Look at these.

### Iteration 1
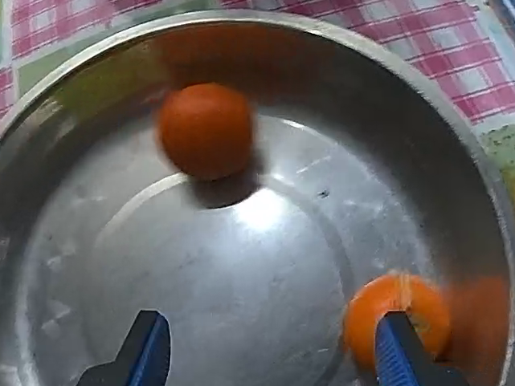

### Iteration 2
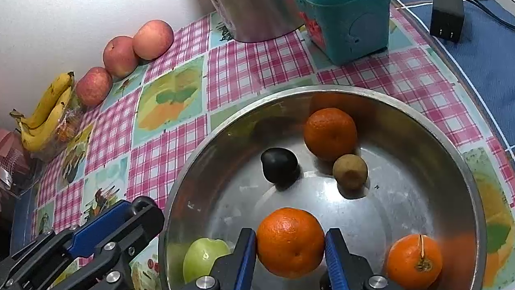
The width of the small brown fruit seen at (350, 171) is twenty-six millimetres.
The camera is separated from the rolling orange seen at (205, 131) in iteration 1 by one hundred eighty-five millimetres.
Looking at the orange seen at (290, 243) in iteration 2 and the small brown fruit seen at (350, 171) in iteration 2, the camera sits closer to the orange.
